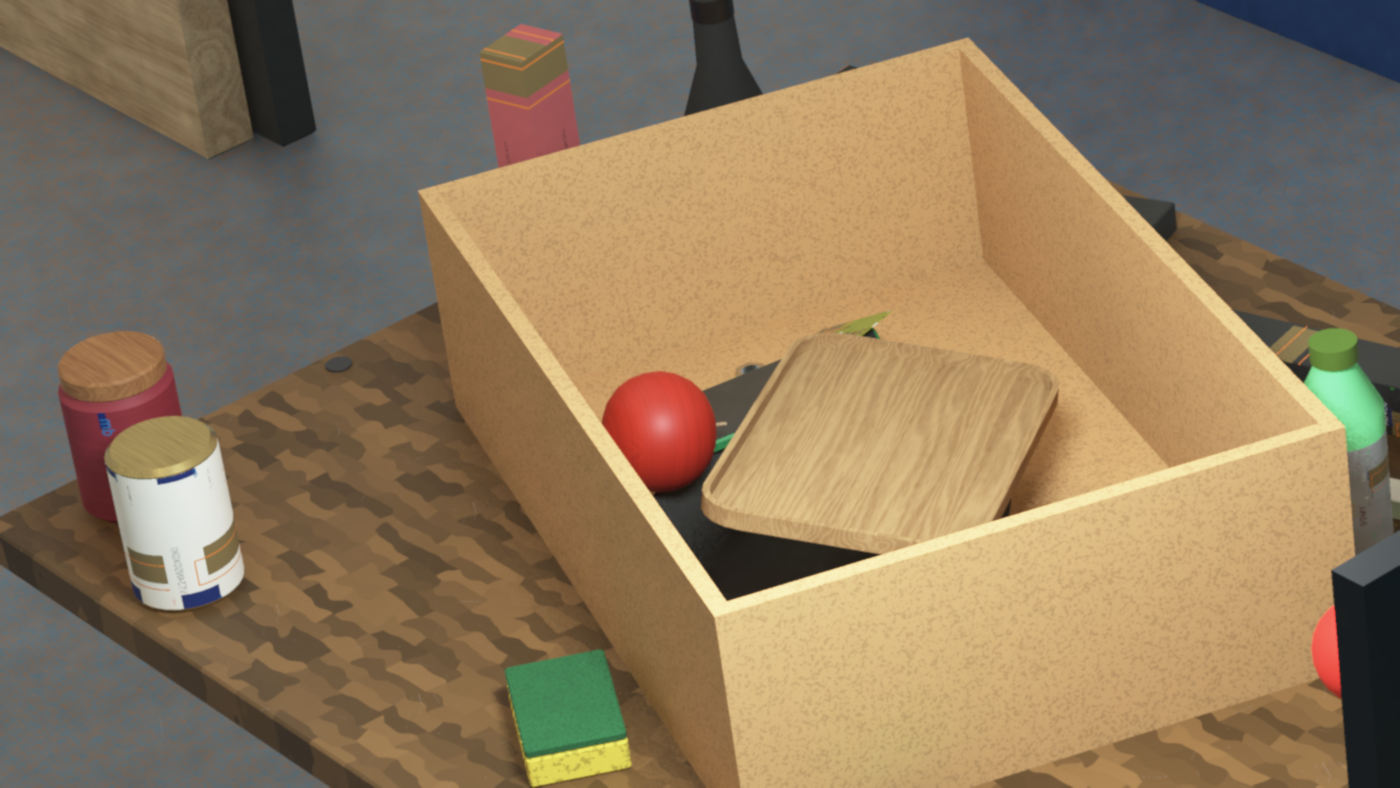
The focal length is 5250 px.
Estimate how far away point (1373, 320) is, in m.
3.549
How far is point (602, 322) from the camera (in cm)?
360.3
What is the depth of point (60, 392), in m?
3.506
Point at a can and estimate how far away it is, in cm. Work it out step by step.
Location: (174, 514)
Edge pixels: (154, 418), (195, 609)
Apparent size = √((195 - 154)² + (609 - 418)²) = 195 px
True size ≈ 12.7 cm
Depth = focal length · true size / apparent size = 5250 · 12.7 / 195 = 341.9 cm
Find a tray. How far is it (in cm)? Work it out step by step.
Location: (880, 444)
Edge pixels: (741, 424), (1024, 469)
Apparent size = √((1024 - 741)² + (469 - 424)²) = 287 px
True size ≈ 18.3 cm
Depth = focal length · true size / apparent size = 5250 · 18.3 / 287 = 334.8 cm
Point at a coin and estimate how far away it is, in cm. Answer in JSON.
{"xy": [338, 364], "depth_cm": 367.6}
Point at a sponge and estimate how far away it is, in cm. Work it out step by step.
Location: (567, 718)
Edge pixels: (516, 728), (619, 707)
Apparent size = √((619 - 516)² + (728 - 707)²) = 105 px
True size ≈ 6.4 cm
Depth = focal length · true size / apparent size = 5250 · 6.4 / 105 = 320.0 cm
